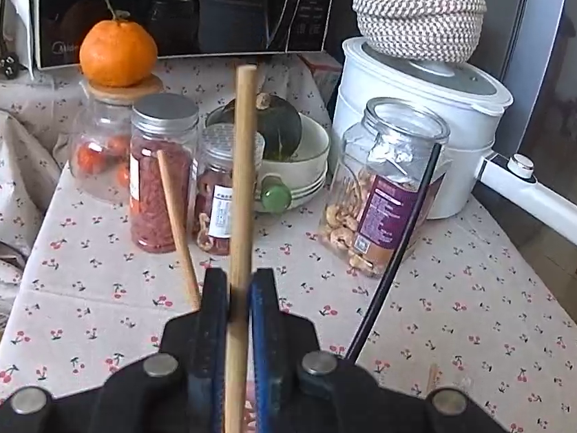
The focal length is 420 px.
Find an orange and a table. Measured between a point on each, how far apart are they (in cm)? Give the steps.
Orange: pixel (117, 51), depth ≈ 40.0 cm
Table: pixel (463, 308), depth ≈ 38.7 cm
Gap across the image ≈ 44.6 cm
Depth gap = 40.0 - 38.7 = 1.3 cm
Straight-line distance = sqrt(gap across the image^2 + depth gap^2) = sqrt(44.6^2 + 1.3^2) = 44.6 cm
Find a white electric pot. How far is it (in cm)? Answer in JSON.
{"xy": [471, 136], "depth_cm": 43.2}
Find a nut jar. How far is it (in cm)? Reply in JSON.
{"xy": [384, 184], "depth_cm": 37.0}
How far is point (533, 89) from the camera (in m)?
0.527
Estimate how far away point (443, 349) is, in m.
0.339
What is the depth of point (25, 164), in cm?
52.2
